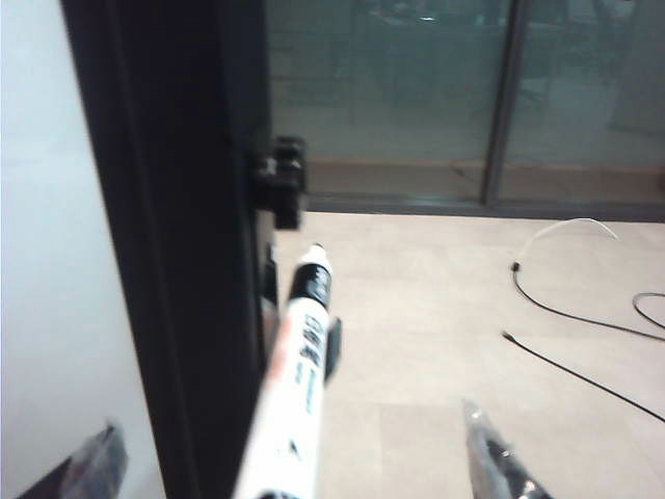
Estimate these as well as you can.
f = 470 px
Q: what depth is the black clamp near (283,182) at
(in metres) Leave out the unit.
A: 0.106
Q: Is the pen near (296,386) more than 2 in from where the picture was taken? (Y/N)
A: Y
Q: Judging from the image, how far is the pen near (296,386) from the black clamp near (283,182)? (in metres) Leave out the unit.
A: 0.049
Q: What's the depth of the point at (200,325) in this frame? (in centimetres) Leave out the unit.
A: 11.2
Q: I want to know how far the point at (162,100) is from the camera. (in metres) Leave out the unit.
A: 0.088
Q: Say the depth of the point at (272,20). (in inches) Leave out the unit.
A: 77.1
